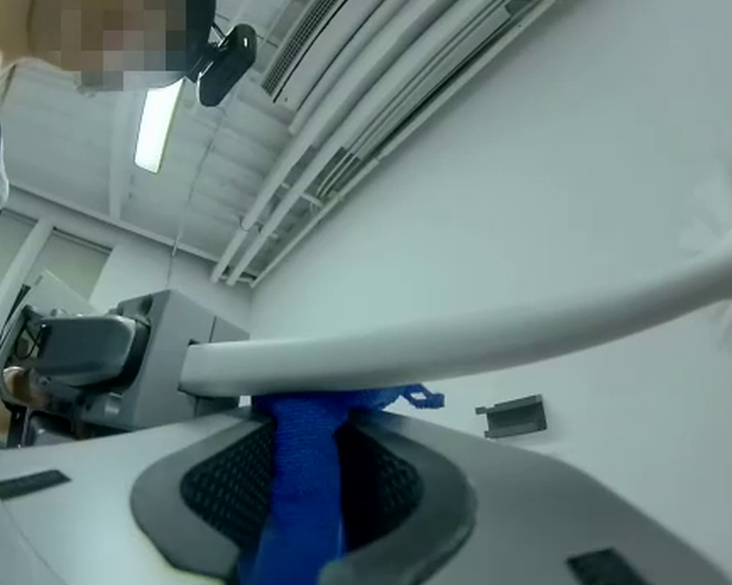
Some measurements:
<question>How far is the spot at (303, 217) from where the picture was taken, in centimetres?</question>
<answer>~222.3 centimetres.</answer>
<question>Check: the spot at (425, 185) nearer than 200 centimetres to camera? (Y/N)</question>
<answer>Y.</answer>
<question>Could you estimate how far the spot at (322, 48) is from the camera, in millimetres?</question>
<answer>~983 millimetres.</answer>
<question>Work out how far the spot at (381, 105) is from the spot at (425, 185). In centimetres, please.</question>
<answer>~55.5 centimetres.</answer>
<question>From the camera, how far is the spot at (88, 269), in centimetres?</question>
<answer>~151.6 centimetres.</answer>
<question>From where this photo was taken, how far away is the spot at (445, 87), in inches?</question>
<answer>~48.1 inches.</answer>
